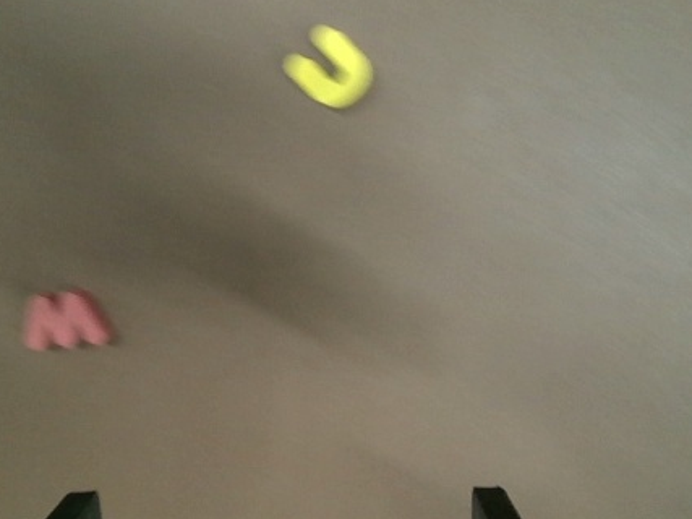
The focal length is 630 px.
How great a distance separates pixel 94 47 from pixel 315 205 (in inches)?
4.18

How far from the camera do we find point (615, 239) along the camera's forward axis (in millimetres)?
248

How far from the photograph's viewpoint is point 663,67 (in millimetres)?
233

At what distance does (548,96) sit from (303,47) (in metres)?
0.094

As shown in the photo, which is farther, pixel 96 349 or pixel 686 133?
pixel 96 349

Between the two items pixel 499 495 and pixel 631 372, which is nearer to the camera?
pixel 499 495

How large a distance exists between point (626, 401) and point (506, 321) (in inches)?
2.43

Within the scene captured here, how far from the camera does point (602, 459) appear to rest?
0.887 feet

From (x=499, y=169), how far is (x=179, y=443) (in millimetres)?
183

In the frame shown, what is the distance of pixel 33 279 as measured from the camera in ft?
0.876

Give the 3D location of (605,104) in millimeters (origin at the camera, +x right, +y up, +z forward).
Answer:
(97, 58, 237)

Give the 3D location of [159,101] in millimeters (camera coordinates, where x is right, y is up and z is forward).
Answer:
(-74, 63, 247)

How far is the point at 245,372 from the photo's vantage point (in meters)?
0.271

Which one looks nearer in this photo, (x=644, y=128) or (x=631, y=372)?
(x=644, y=128)

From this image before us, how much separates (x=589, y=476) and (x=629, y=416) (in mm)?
32

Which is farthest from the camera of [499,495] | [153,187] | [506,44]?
[153,187]

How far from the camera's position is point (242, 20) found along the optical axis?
238 mm

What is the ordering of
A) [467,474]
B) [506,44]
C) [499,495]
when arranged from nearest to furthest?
[499,495]
[506,44]
[467,474]

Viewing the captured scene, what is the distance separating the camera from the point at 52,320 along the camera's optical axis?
0.865 feet

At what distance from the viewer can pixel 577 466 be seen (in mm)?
271

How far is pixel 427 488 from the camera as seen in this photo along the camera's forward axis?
0.278 metres

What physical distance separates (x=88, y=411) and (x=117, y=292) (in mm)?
60

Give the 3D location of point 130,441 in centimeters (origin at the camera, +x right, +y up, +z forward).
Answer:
(-9.9, -8.3, 28.2)
